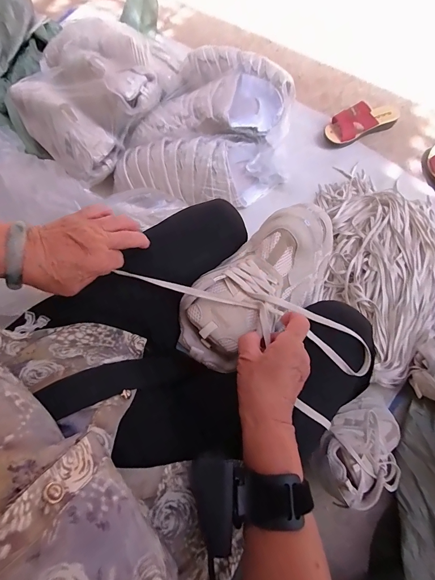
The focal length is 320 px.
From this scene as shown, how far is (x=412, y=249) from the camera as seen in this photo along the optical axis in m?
0.74

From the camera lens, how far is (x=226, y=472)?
25.6 centimetres

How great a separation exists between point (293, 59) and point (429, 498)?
1.25 metres

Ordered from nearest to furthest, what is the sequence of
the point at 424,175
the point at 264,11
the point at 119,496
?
the point at 119,496 < the point at 424,175 < the point at 264,11

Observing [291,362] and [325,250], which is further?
[325,250]

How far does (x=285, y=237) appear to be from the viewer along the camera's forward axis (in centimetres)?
40.1

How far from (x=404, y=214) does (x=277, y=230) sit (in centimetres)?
53.4

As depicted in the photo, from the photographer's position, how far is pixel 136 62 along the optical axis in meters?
0.81

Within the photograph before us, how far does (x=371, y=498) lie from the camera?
0.53 meters

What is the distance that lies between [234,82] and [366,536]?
110.1cm

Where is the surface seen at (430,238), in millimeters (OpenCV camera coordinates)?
(515, -126, 763)

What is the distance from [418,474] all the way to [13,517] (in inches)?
30.97

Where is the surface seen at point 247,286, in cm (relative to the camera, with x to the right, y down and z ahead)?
(3.6, -0.5, 38.4)

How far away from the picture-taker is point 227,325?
376 millimetres

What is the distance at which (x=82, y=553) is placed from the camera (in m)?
0.16

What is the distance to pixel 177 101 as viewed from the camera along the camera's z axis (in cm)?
86.2

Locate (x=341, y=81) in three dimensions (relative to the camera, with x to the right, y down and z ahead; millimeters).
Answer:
(391, -659, 998)

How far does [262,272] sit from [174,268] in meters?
0.11

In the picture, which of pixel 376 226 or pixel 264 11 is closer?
pixel 376 226

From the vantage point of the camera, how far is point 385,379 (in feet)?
2.30

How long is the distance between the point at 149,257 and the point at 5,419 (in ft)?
0.83

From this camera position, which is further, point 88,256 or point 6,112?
point 6,112

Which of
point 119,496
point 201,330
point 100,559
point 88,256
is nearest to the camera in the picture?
point 100,559
